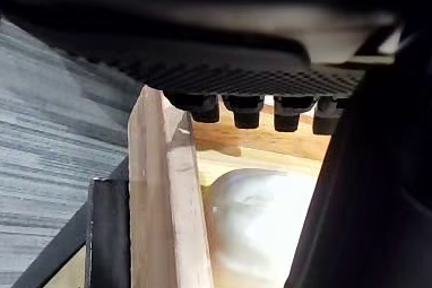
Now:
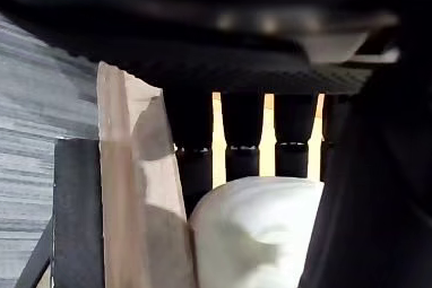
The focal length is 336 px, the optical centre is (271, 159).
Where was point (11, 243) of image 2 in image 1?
[7, 237]
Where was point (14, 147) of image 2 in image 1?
[15, 141]
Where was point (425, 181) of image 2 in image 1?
on the gripper
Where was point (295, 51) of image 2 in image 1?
on the gripper
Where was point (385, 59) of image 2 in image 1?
on the gripper
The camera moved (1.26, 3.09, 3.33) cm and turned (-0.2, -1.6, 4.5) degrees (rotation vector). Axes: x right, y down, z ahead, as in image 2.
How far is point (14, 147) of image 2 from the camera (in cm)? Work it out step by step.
Match in image 1: (15, 141)
Lens distortion: small
Corrected for the turn = (15, 141) rotated by (0.2, 1.6, -4.5) degrees = (29, 160)
Parallax in x = 29 − 14 = 15 px
Pixels from centre = 29 − 271 = -242 px
Depth = (focal length × move right − pixels from centre × move ahead) / parallax = (336 × 1.26 − (-242) × 3.33) / 15 = (423.36 − (-805.86)) / 15 = 1229.22 / 15 = 81.9 cm
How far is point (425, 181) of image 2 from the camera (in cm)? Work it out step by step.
Match in image 1: it moves with the camera, so can't triangulate
Depth ≈ 4.5 cm
